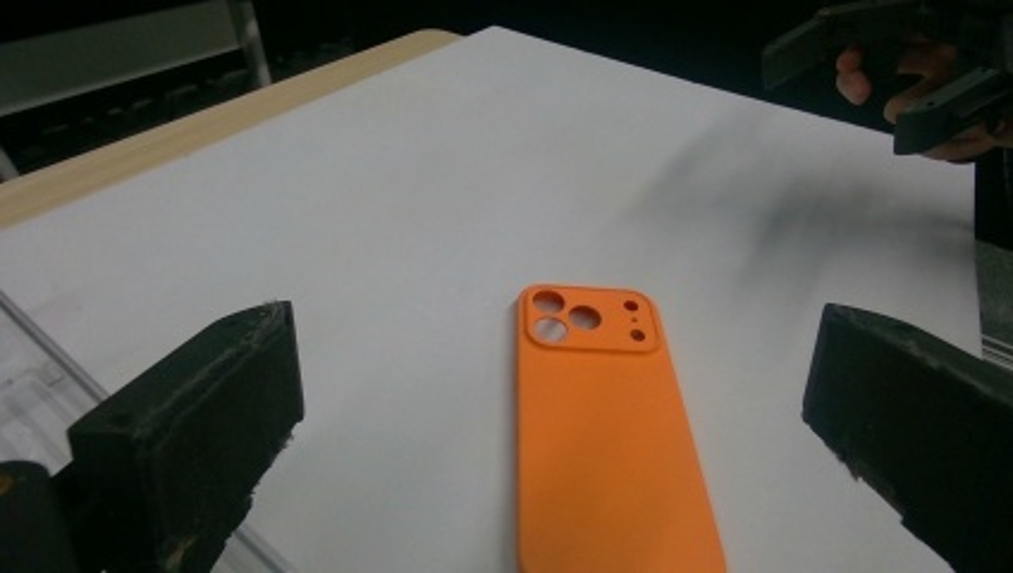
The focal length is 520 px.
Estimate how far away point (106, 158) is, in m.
0.403
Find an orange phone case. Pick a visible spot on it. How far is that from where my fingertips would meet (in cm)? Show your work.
Where the fingertips would meet: at (550, 320), depth ~ 11.4 cm
Orange phone case: at (605, 430), depth ~ 21.8 cm
Ahead = object depth - fingertip depth = 21.8 - 11.4 = 10.4 cm
Right of the fingertips ~ 3.2 cm
Down from the fingertips ~ 5.3 cm
Total distance = sqrt(ahead**2 + right**2 + down**2) = sqrt(10.4**2 + 3.2**2 + 5.3**2) = 12.1 cm
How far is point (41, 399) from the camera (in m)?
0.222
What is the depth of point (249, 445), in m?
0.072
